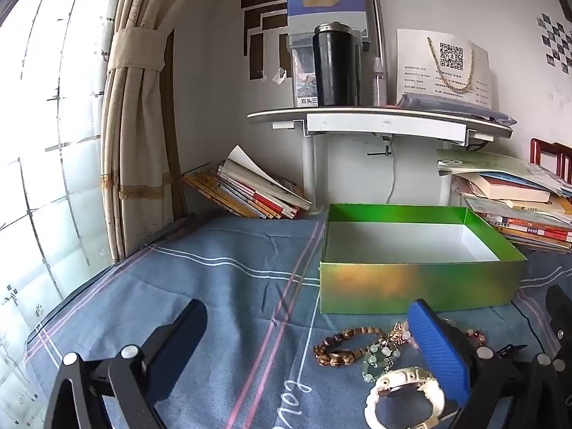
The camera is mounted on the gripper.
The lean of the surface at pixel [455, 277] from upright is 1 deg.
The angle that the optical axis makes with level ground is 20 deg.
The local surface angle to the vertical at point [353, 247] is 86 deg.
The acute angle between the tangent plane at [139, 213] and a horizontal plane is 77 deg.
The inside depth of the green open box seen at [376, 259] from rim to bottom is 7.0 centimeters.
